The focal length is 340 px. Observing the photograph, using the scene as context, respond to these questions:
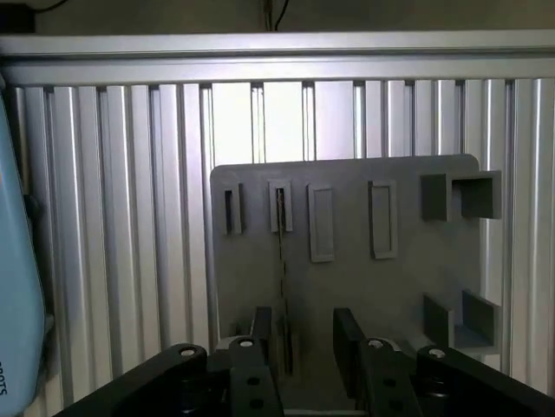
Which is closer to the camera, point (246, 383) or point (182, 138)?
point (246, 383)

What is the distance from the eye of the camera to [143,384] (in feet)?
0.27

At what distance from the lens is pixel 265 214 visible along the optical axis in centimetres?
26.0

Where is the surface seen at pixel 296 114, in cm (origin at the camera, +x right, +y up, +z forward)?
(1.5, 7.6, 26.5)

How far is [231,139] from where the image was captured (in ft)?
0.87

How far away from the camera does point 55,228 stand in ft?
0.87

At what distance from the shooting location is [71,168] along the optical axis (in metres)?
0.26

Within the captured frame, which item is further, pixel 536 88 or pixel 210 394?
pixel 536 88

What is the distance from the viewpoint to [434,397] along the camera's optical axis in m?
0.09

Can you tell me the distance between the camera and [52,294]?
26.7 cm

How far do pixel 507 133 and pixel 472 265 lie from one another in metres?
0.11

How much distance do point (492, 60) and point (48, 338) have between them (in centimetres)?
41.5

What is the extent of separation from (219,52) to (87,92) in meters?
0.11

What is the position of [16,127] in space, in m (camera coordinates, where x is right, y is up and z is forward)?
(-0.200, 0.065, 0.259)

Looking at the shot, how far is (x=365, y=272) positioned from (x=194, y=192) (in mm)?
146

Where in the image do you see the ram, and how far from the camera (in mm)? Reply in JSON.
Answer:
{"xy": [283, 260], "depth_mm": 262}

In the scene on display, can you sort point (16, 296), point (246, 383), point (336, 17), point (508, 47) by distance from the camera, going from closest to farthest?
point (246, 383) → point (16, 296) → point (508, 47) → point (336, 17)

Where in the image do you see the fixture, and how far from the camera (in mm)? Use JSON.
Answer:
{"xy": [408, 278], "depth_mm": 265}

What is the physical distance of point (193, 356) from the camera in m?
0.10
